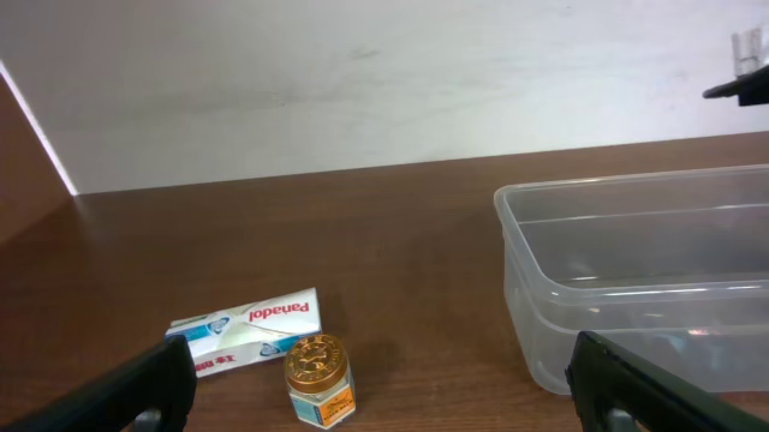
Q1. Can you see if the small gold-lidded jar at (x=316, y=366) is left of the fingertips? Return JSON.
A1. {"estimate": true}

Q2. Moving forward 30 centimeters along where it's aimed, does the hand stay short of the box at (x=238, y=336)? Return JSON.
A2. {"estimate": false}

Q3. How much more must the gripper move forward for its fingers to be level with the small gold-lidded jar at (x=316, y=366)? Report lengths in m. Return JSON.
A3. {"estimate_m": 0.103}

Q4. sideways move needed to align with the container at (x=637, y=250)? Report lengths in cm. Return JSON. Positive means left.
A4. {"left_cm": -21.1}

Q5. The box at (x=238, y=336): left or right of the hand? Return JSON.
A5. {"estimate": "left"}

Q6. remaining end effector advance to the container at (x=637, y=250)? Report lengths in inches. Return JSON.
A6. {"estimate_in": 8.2}

